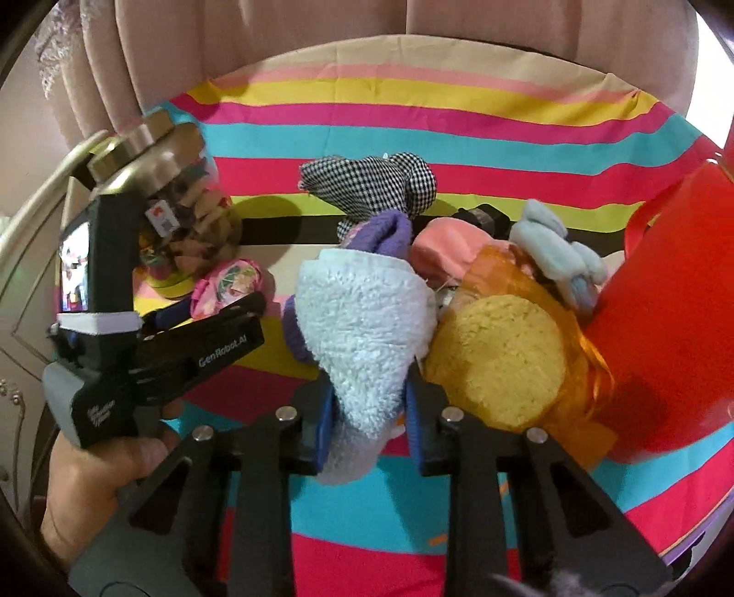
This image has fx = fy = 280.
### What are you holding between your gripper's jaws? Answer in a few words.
A fluffy pale-blue cloth

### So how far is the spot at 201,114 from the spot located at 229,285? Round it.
Approx. 39 cm.

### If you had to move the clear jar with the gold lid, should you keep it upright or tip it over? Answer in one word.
Upright

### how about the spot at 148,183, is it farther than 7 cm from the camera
Yes.

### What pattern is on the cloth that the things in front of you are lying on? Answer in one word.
Stripes

